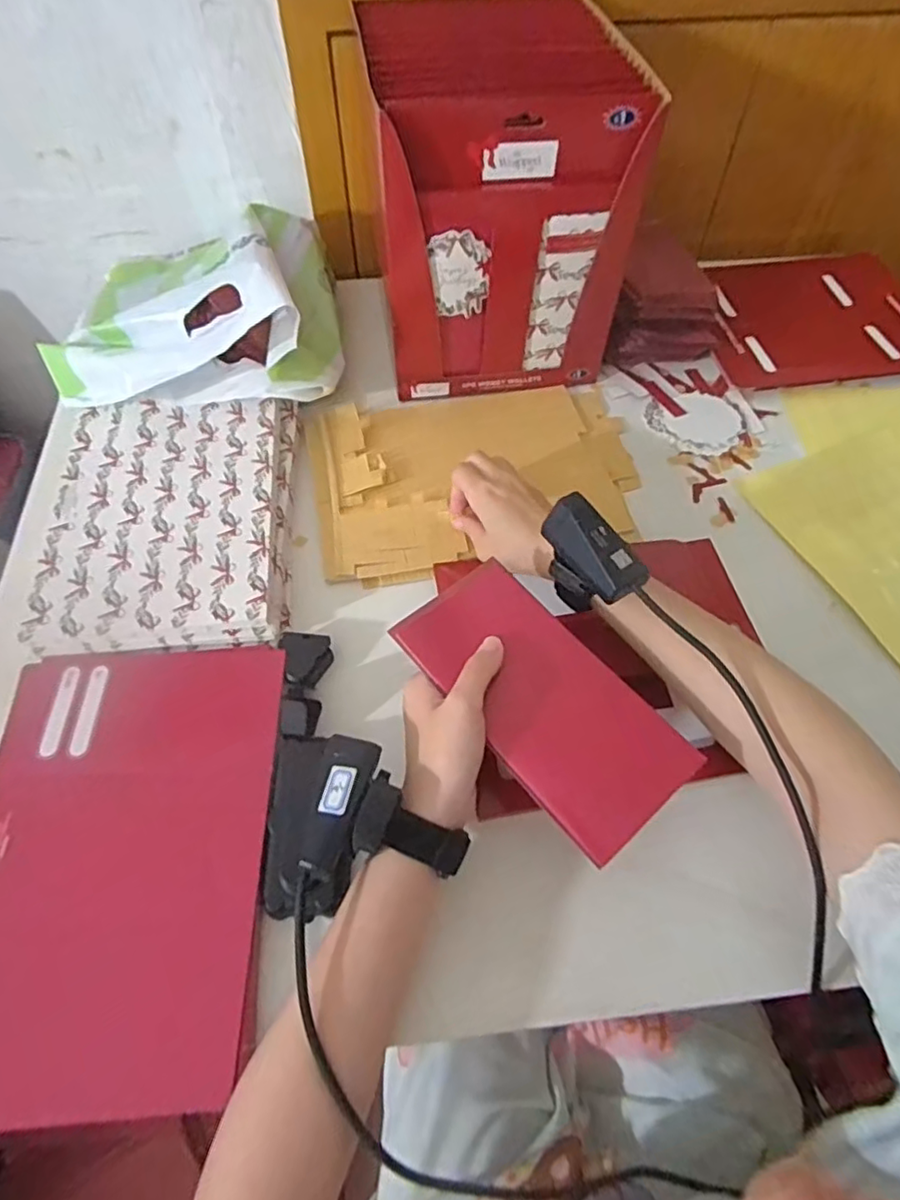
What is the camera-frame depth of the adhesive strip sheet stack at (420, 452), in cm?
55.7
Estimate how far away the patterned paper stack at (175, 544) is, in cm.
51.4
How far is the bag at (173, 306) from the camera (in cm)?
58.0
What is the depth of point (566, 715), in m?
0.36
